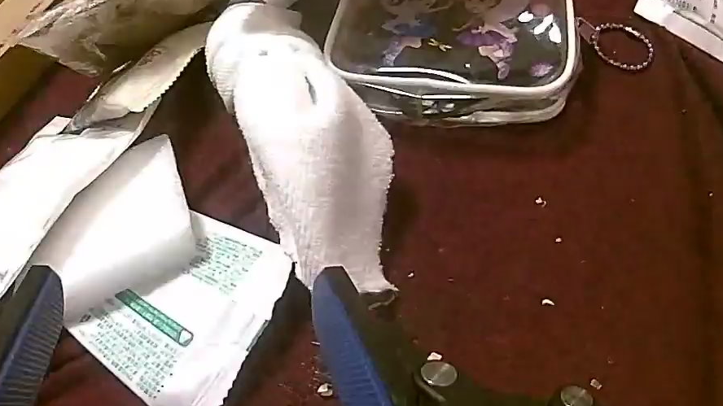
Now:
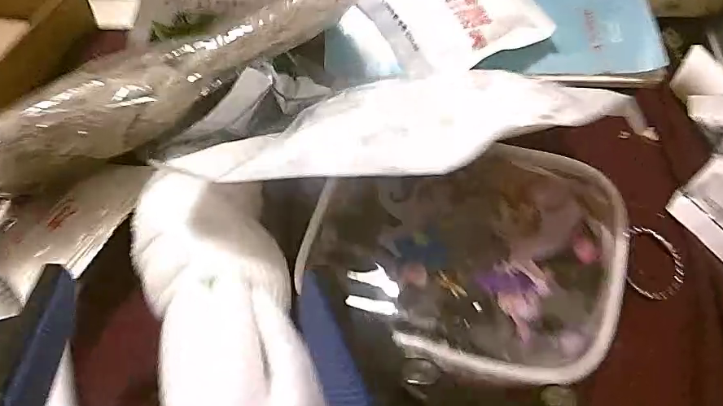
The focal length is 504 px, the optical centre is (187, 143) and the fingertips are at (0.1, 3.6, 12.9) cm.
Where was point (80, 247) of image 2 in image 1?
[169, 71]
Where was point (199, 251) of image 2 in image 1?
[253, 41]
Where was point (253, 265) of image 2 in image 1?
[294, 39]
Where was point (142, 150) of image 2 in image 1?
[207, 11]
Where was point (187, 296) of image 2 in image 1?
[247, 65]
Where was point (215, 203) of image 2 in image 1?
[262, 16]
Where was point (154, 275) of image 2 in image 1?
[223, 68]
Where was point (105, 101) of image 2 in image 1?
out of view
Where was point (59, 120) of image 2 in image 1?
out of view
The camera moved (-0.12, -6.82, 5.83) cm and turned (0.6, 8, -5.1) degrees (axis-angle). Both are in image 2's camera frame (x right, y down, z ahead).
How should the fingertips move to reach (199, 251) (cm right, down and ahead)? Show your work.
Same point in image 1: (253, 41)
Lens distortion: small
Without the rotation = (253, 41) rotated by (-0.6, -8, 5.1) degrees = (191, 51)
Shift in y = 51 - 251 = -200 px
Pixels from centre = 51 - 143 = -92 px
Depth = (focal length * move down - pixels from centre * move ahead) / shift = (504 * (-6.82) - (-92) * 5.83) / (-200) = (-3437.28 - (-536.36)) / (-200) = -2900.92 / (-200) = 14.5 cm
Right of the camera = (x - centre x) * depth / focal length = (199 - 187) * 14.5 / 504 = 0.3 cm
Down from the camera = (y - centre y) * depth / focal length = (251 - 143) * 14.5 / 504 = 3.1 cm
From the fingertips = (right, down, depth) - fingertips = (0.3, 3.1, 14.5) - (0.1, 3.6, 12.9) = (0.2, -0.5, 1.6) cm
If I closed now, would that point be between the fingertips? no
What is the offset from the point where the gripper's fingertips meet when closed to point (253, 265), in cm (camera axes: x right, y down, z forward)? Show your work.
Same point in image 1: (294, 39)
Lens distortion: small
Without the rotation = (294, 39) rotated by (-0.6, -8, 5.1) degrees = (230, 53)
Shift in y = 53 - 265 = -212 px
Pixels from centre = 53 - 143 = -90 px
Depth = (focal length * move down - pixels from centre * move ahead) / shift = (504 * (-6.82) - (-90) * 5.83) / (-212) = (-3437.28 - (-524.7)) / (-212) = -2912.58 / (-212) = 13.7 cm
Right of the camera = (x - centre x) * depth / focal length = (253 - 187) * 13.7 / 504 = 1.8 cm
Down from the camera = (y - centre y) * depth / focal length = (265 - 143) * 13.7 / 504 = 3.3 cm
From the fingertips = (right, down, depth) - fingertips = (1.8, 3.3, 13.7) - (0.1, 3.6, 12.9) = (1.7, -0.3, 0.8) cm
If I closed now, would that point be between the fingertips? maybe
